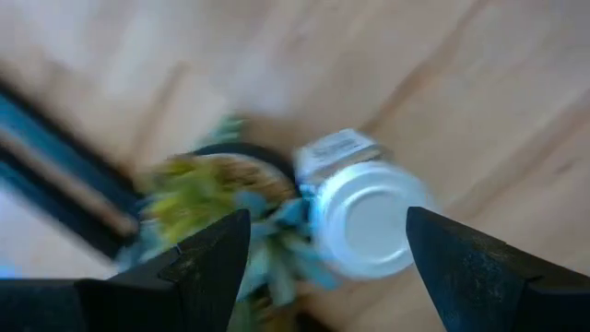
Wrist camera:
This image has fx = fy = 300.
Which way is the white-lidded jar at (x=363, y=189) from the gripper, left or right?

right

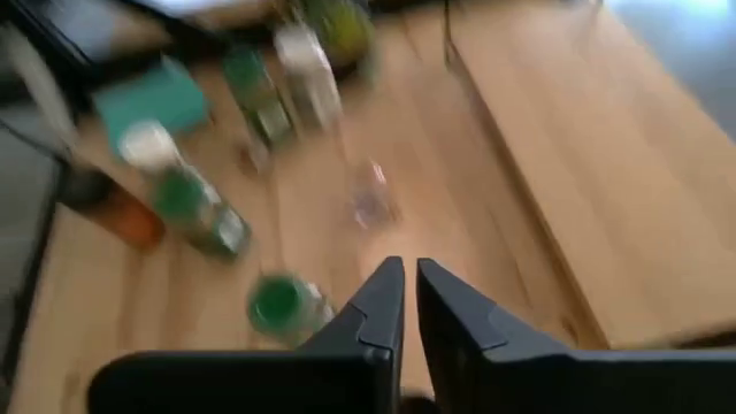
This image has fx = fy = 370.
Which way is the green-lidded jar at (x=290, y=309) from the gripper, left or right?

left

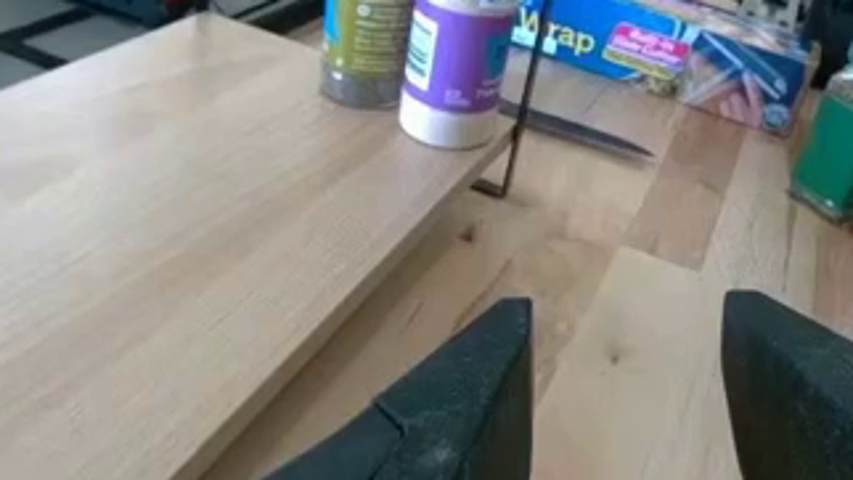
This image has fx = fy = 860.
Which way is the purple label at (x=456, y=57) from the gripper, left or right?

left

